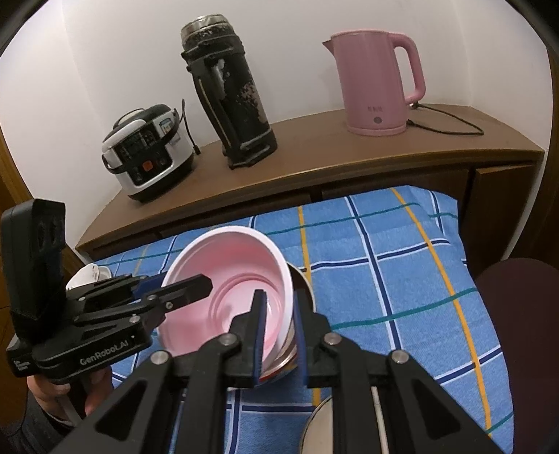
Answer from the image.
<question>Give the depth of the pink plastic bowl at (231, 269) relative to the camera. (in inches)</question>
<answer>7.2 in</answer>
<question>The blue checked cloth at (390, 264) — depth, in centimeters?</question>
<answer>23.0 cm</answer>
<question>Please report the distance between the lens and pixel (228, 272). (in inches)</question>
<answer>7.2 in</answer>
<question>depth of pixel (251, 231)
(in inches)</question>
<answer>6.1 in</answer>
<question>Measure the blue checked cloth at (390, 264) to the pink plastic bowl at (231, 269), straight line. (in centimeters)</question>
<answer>17.5 cm</answer>
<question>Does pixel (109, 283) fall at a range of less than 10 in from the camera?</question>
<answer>yes</answer>
